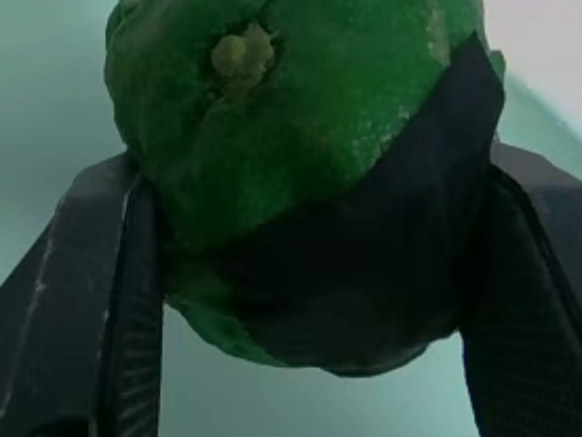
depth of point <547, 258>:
7 cm
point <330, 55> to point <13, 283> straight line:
3 cm
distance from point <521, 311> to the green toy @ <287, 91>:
3 cm
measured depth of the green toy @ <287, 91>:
7 cm
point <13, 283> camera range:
7 cm
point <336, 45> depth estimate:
7 cm
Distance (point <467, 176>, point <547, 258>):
1 cm
